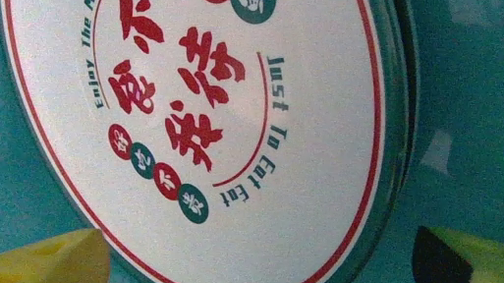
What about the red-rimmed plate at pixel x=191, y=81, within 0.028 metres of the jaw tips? no
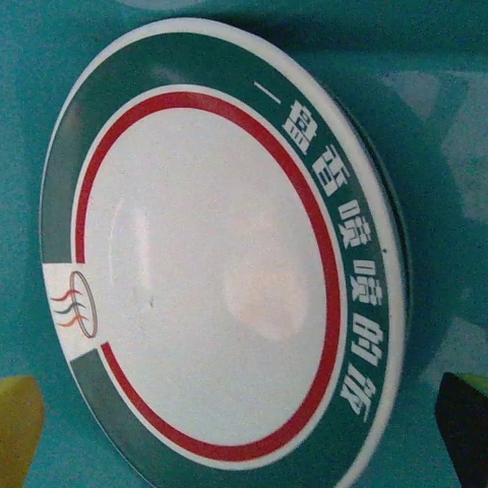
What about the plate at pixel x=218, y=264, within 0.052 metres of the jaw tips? no
